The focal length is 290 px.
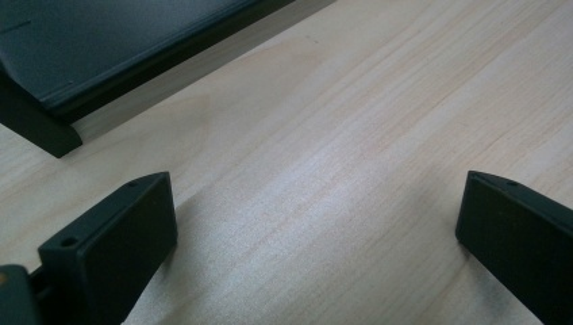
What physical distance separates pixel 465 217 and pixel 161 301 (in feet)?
0.33

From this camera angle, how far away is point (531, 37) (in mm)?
164

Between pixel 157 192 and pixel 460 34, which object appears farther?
pixel 460 34

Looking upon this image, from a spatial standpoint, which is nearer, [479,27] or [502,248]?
[502,248]

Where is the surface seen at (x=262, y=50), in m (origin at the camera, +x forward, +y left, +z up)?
(0.155, 0.013, 0.059)

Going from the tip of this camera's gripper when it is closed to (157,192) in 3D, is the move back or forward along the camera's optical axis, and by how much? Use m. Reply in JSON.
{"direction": "back", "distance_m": 0.035}

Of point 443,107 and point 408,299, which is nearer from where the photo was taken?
point 408,299

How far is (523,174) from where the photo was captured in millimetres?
126

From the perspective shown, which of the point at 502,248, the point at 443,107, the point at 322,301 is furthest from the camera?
the point at 443,107

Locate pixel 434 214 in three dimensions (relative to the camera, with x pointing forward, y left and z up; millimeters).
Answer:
(117, -59, -21)

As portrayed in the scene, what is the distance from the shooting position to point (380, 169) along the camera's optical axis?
125 millimetres

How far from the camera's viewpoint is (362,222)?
0.12 m

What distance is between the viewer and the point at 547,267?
6.4cm

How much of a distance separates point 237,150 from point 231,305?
0.06m

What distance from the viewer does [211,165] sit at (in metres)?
0.12

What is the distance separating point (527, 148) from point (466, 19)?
0.09m

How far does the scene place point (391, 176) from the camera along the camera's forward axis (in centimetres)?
12.4

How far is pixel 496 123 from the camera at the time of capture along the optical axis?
0.449 ft

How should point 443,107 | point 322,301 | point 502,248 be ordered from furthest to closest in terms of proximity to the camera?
point 443,107 → point 322,301 → point 502,248

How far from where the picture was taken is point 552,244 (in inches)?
2.48

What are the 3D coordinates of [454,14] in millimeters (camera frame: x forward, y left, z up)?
(173, -100, 88)

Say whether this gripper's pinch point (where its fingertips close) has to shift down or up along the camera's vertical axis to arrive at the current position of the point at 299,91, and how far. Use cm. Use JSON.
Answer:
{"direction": "up", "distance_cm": 4.2}

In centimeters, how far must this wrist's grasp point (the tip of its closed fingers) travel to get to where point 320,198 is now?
1.0

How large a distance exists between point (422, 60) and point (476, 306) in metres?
0.12

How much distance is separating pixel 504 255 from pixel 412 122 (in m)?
0.07

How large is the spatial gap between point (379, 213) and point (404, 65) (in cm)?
8.3

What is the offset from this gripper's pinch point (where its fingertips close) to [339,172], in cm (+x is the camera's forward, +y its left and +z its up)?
(1.1, -1.3, 0.3)
